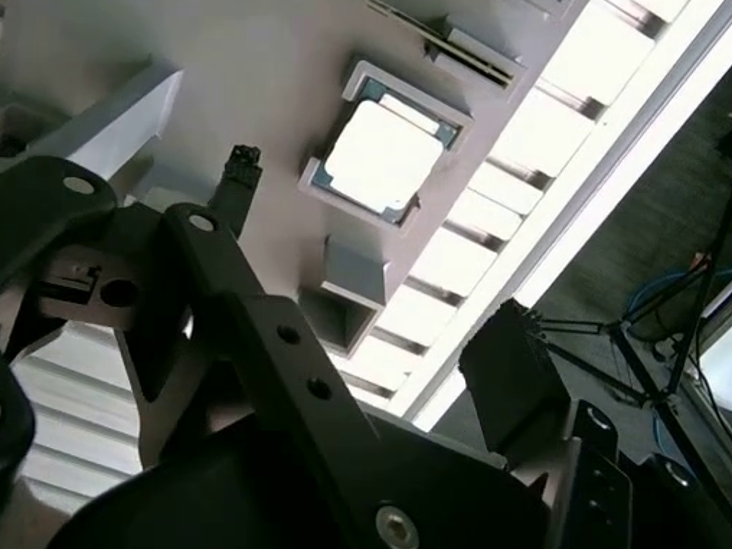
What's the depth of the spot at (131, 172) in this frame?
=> Around 27.7 cm.
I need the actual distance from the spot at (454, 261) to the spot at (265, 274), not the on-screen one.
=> Around 10.2 cm.
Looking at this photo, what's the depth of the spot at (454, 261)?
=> Around 31.4 cm.
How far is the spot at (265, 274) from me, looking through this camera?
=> Around 30.8 cm.
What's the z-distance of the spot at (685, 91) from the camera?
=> Around 26.8 cm.
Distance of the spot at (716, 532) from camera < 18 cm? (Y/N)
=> Y.
